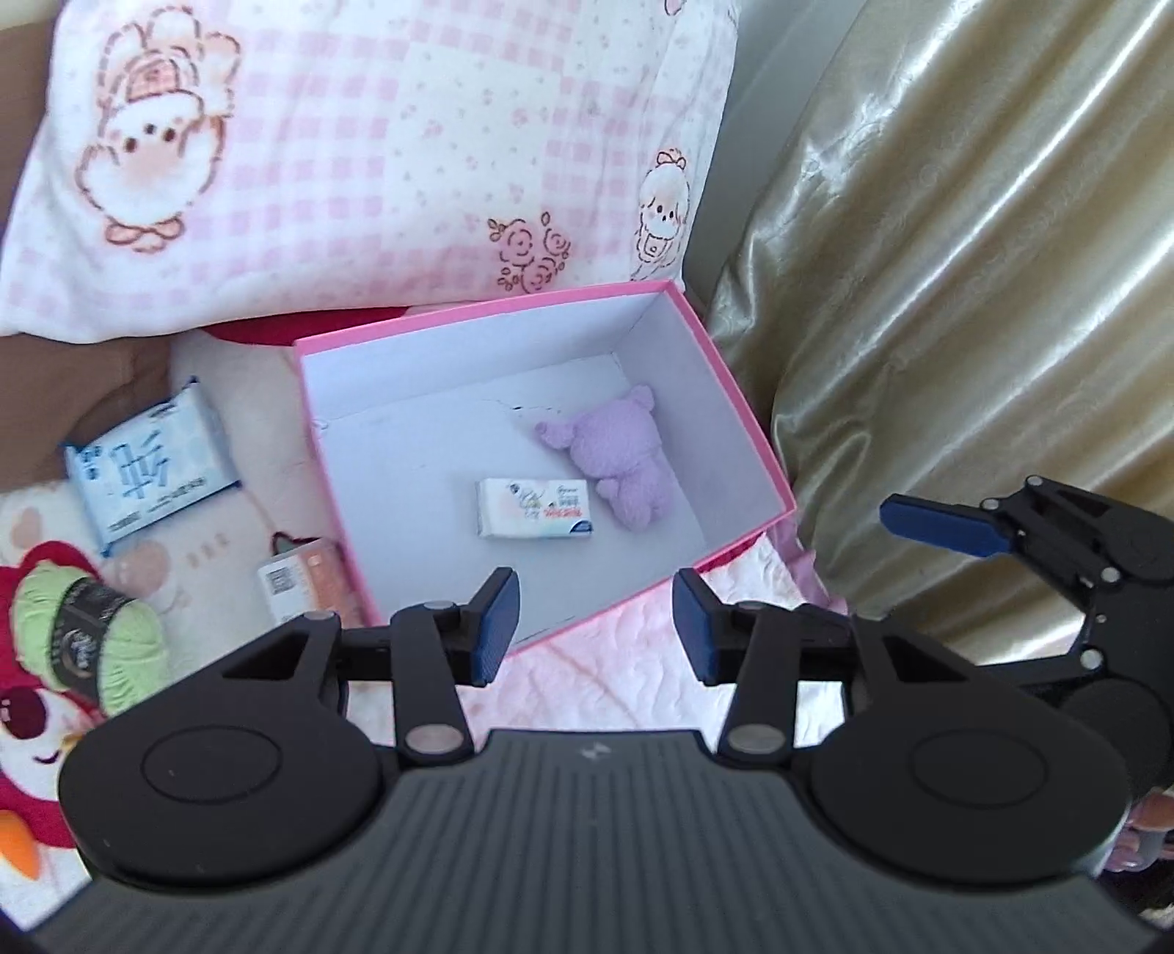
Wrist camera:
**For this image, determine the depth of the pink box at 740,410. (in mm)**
396

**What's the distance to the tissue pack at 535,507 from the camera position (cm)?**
39.0

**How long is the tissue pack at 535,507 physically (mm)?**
82

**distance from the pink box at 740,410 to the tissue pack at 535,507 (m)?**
0.166

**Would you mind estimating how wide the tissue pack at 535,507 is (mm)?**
44

